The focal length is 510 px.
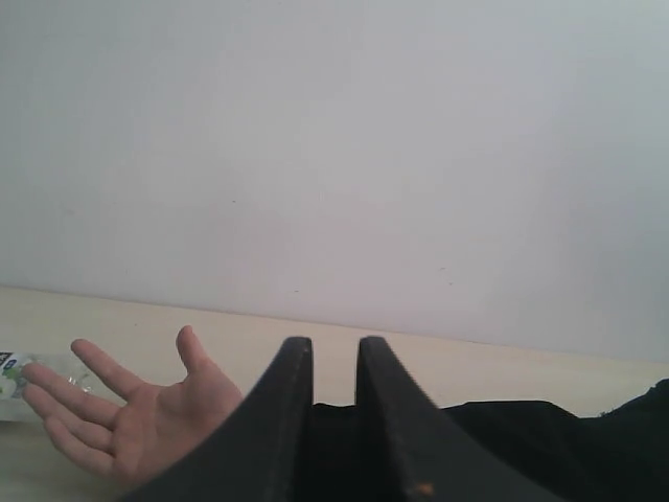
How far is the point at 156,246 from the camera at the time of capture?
0.734 m

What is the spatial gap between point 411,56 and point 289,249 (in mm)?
295

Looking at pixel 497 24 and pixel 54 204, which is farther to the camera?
pixel 54 204

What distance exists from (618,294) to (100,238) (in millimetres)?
708

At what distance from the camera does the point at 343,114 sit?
25.61 inches

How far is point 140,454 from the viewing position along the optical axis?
325mm

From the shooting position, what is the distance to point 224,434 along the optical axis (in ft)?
0.251

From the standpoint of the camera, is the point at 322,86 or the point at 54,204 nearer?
the point at 322,86

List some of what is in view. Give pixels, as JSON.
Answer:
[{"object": "black sleeve", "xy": [543, 439]}, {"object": "bottle", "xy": [9, 382]}]

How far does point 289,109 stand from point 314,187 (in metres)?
0.105

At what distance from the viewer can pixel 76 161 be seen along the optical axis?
0.713m

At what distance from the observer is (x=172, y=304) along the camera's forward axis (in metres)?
0.756

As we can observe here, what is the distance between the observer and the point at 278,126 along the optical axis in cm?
66.5

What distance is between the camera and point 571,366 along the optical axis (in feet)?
2.209

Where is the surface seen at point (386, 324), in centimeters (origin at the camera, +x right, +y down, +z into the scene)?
(7.5, 13.1, 72.5)

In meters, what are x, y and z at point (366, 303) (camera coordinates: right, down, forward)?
(0.047, 0.101, 0.720)

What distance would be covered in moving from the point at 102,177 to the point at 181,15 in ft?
0.798

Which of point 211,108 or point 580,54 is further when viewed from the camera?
point 211,108
